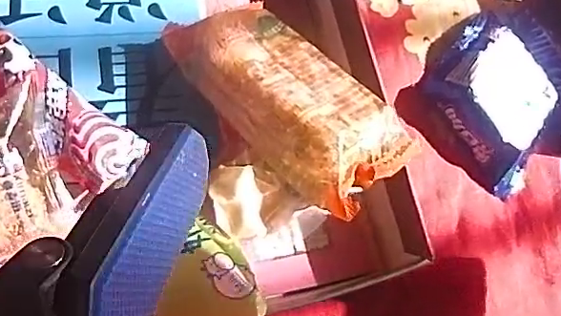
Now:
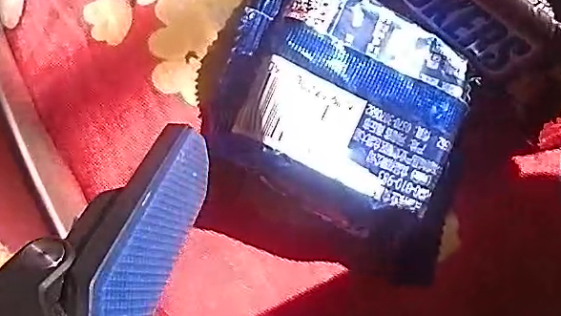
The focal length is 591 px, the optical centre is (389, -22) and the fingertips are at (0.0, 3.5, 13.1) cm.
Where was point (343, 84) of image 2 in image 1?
[505, 78]
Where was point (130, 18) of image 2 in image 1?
[396, 7]
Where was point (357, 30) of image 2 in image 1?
[516, 57]
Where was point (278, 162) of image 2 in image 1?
[471, 100]
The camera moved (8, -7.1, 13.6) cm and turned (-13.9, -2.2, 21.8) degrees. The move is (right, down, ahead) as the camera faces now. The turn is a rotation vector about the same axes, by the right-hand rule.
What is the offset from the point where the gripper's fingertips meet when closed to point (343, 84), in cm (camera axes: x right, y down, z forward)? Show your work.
Match in image 1: (505, 78)
Lens distortion: small
Corrected for the turn = (505, 78) rotated by (13.9, 2.2, -21.8) degrees = (530, -118)
Disparity in y = -118 - 84 = -202 px
Pixels from centre = -118 - (-22) = -96 px
Depth = (focal length * move down - pixels from centre * move ahead) / disparity = (591 * (-7.1) - (-96) * 13.6) / (-202) = (-4196.1 - (-1305.6)) / (-202) = -2890.5 / (-202) = 14.3 cm
Right of the camera = (x - centre x) * depth / focal length = (343 - 389) * 14.3 / 591 = -1.1 cm
Down from the camera = (y - centre y) * depth / focal length = (84 - (-22)) * 14.3 / 591 = 2.6 cm
From the fingertips = (right, down, depth) - fingertips = (-1.1, 2.6, 14.3) - (0.0, 3.5, 13.1) = (-1.1, -0.9, 1.2) cm
If I closed now, would that point be between the fingertips? maybe
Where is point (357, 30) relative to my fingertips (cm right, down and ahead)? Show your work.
Match in image 1: (516, 57)
Lens distortion: small
Corrected for the turn = (516, 57) rotated by (13.9, 2.2, -21.8) degrees = (534, -142)
Disparity in x = 534 - 357 = 177 px
Pixels from centre = 534 - 389 = 145 px
Depth = (focal length * move right - pixels from centre * move ahead) / disparity = (591 * 8 - 145 * 13.6) / 177 = (4728 - 1972) / 177 = 2756 / 177 = 15.6 cm
Right of the camera = (x - centre x) * depth / focal length = (357 - 389) * 15.6 / 591 = -0.8 cm
Down from the camera = (y - centre y) * depth / focal length = (30 - (-22)) * 15.6 / 591 = 1.4 cm
From the fingertips = (right, down, depth) - fingertips = (-0.8, 1.4, 15.6) - (0.0, 3.5, 13.1) = (-0.8, -2.1, 2.5) cm
If I closed now, would that point be between the fingertips? no
